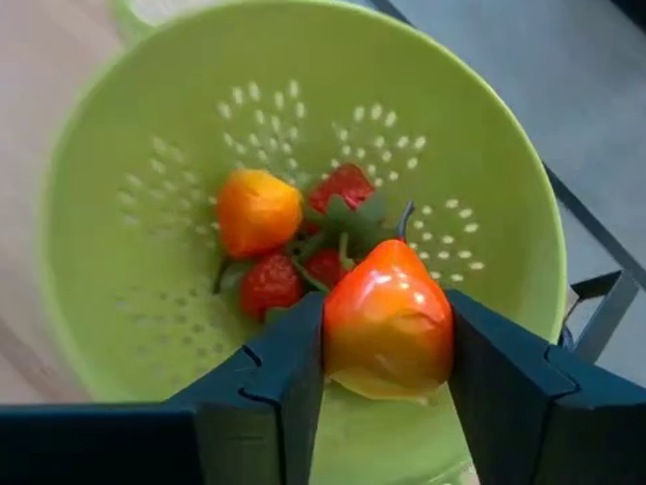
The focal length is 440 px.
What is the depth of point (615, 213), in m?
1.668
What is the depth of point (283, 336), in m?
0.079
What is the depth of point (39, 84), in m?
0.182
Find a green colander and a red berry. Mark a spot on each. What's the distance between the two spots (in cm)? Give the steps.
Green colander: at (291, 86), depth ≈ 16.8 cm
Red berry: at (269, 288), depth ≈ 15.6 cm
Offset across the image ≈ 7.6 cm
Depth offset = 16.8 − 15.6 = 1.2 cm
Distance = √(offset across the image² + depth offset²) = √(7.6² + 1.2²) = 7.7 cm
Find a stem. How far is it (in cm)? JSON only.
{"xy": [411, 206], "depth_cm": 18.0}
